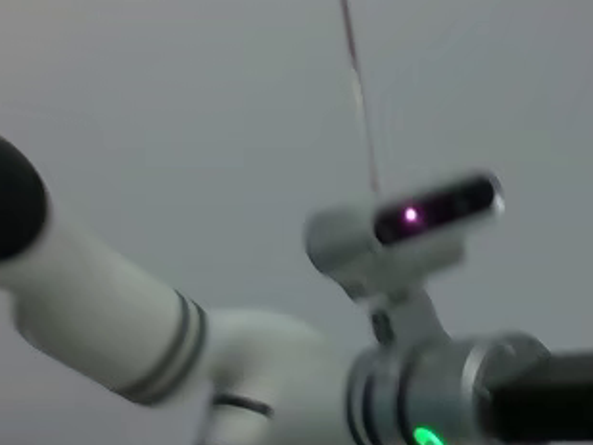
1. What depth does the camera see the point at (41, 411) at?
~87.6 cm
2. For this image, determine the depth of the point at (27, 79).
~87.9 cm
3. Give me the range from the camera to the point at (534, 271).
~89.3 cm
